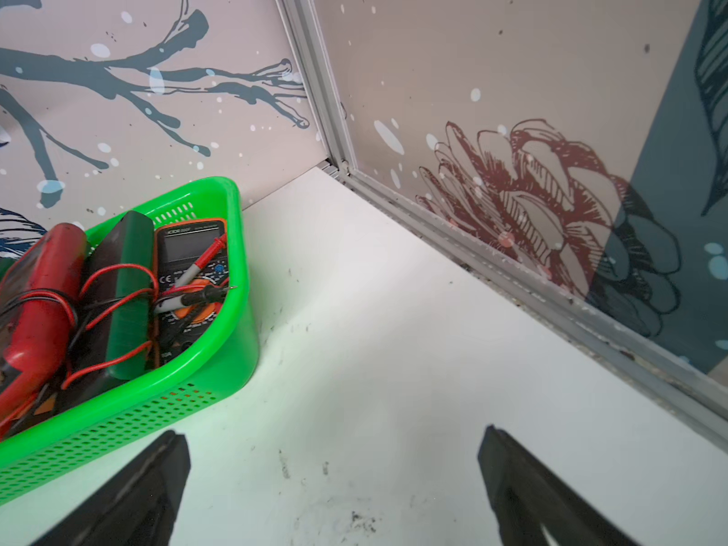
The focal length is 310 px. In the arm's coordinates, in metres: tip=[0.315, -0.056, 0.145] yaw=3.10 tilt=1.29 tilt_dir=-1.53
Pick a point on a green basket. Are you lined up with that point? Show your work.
Green basket: pixel (224, 376)
Going straight down, the gripper lands at: (396, 531)
Gap right in the image: about -0.121 m
Gap up in the image: about 0.091 m
Image right, in the arm's axes = (cos(yaw), sin(yaw)) = (cos(3.10), sin(3.10)) = (-0.999, 0.042)
Image up, in the arm's axes = (-sin(yaw), cos(yaw)) = (-0.042, -0.999)
Move = gap right * image right + gap up * image up = -0.121 * (-0.999, 0.042) + 0.091 * (-0.042, -0.999) = (0.117, -0.096) m
Goal = tip + move = (0.315, -0.056) + (0.117, -0.096) = (0.432, -0.152) m
Distance to move = sqrt(0.117^2 + (-0.096)^2) = 0.151 m
Lined up (within 0.02 m)? 0.151 >= 0.02, so no
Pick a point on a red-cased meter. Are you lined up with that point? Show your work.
Red-cased meter: pixel (6, 361)
Going straight down, the gripper lands at: (396, 531)
Gap right in the image: about -0.225 m
Gap up in the image: about 0.070 m
Image right, in the arm's axes = (cos(yaw), sin(yaw)) = (cos(3.10), sin(3.10)) = (-0.999, 0.042)
Image up, in the arm's axes = (-sin(yaw), cos(yaw)) = (-0.042, -0.999)
Move = gap right * image right + gap up * image up = -0.225 * (-0.999, 0.042) + 0.070 * (-0.042, -0.999) = (0.222, -0.079) m
Goal = tip + move = (0.315, -0.056) + (0.222, -0.079) = (0.537, -0.135) m
Distance to move = sqrt(0.222^2 + (-0.079)^2) = 0.236 m
Lined up (within 0.02 m)? 0.236 >= 0.02, so no
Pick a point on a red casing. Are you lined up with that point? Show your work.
Red casing: pixel (33, 353)
Going straight down, the gripper lands at: (396, 531)
Gap right in the image: about -0.215 m
Gap up in the image: about 0.077 m
Image right, in the arm's axes = (cos(yaw), sin(yaw)) = (cos(3.10), sin(3.10)) = (-0.999, 0.042)
Image up, in the arm's axes = (-sin(yaw), cos(yaw)) = (-0.042, -0.999)
Move = gap right * image right + gap up * image up = -0.215 * (-0.999, 0.042) + 0.077 * (-0.042, -0.999) = (0.212, -0.086) m
Goal = tip + move = (0.315, -0.056) + (0.212, -0.086) = (0.527, -0.142) m
Distance to move = sqrt(0.212^2 + (-0.086)^2) = 0.229 m
Lined up (within 0.02 m)? 0.229 >= 0.02, so no
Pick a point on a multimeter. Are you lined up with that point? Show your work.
Multimeter: pixel (185, 240)
Going straight down, the gripper lands at: (396, 531)
Gap right in the image: about -0.178 m
Gap up in the image: about 0.221 m
Image right, in the arm's axes = (cos(yaw), sin(yaw)) = (cos(3.10), sin(3.10)) = (-0.999, 0.042)
Image up, in the arm's axes = (-sin(yaw), cos(yaw)) = (-0.042, -0.999)
Move = gap right * image right + gap up * image up = -0.178 * (-0.999, 0.042) + 0.221 * (-0.042, -0.999) = (0.169, -0.228) m
Goal = tip + move = (0.315, -0.056) + (0.169, -0.228) = (0.484, -0.284) m
Distance to move = sqrt(0.169^2 + (-0.228)^2) = 0.284 m
Lined up (within 0.02 m)? 0.284 >= 0.02, so no
